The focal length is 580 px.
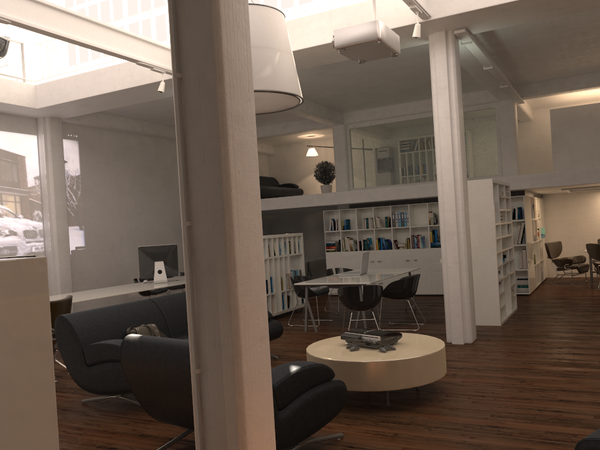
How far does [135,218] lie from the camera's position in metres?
16.5

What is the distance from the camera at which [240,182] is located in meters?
3.74

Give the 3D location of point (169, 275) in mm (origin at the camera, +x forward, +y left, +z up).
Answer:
(13741, 3086, -1182)

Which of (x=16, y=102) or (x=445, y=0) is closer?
(x=445, y=0)

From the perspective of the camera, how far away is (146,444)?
5.61m

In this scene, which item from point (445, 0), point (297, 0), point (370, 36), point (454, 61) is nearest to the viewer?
point (370, 36)

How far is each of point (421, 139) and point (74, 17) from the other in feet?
32.7

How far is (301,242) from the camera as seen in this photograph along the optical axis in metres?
14.2

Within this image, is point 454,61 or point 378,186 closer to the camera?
point 454,61

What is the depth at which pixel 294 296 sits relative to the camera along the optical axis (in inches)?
543

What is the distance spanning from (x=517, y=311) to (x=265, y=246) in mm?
5537

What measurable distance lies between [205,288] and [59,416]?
13.6ft

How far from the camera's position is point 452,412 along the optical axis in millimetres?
5937

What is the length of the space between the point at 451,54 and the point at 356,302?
14.1ft

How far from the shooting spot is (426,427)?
5551 millimetres

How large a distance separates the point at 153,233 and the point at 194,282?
13.9m

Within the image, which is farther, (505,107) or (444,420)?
(505,107)

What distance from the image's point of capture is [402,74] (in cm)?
1302

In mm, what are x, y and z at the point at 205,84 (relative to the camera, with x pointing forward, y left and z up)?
(3669, 591, 885)

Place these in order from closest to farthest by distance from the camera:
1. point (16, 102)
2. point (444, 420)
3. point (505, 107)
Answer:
point (444, 420), point (16, 102), point (505, 107)

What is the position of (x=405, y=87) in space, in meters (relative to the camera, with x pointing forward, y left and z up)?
(14.35, -2.62, 3.39)

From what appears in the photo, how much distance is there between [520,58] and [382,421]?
9337mm

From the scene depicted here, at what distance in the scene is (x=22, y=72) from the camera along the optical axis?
12.8 metres
